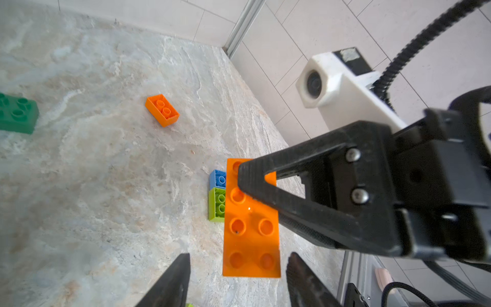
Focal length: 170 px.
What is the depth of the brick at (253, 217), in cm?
9.8
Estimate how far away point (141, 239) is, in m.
0.209
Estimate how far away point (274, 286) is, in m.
0.283
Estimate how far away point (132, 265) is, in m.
0.194
